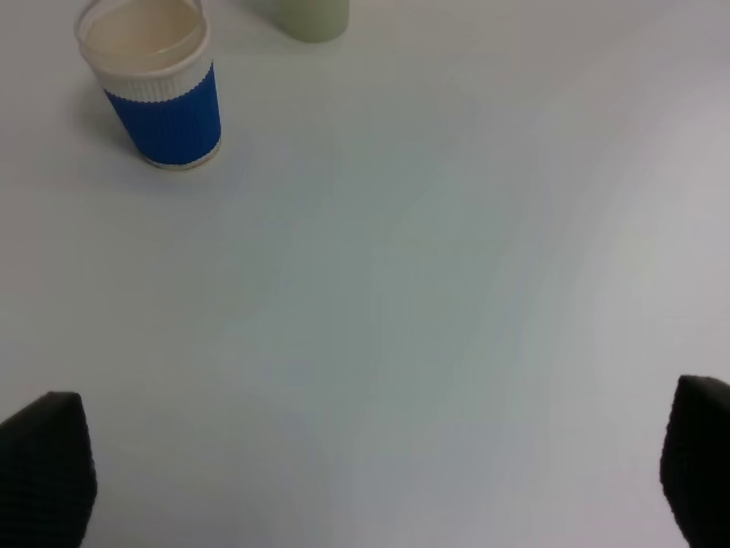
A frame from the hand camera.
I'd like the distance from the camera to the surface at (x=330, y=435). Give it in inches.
Its depth is about 14 in.
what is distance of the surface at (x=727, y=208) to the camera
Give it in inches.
Maybe 17 in.
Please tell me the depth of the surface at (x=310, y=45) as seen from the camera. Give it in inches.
It's roughly 22 in from the lens.
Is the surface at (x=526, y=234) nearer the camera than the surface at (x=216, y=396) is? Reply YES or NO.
NO.
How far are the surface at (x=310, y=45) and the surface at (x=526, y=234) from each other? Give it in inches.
Roughly 10 in.
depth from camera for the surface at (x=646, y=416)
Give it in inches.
About 14 in from the camera.
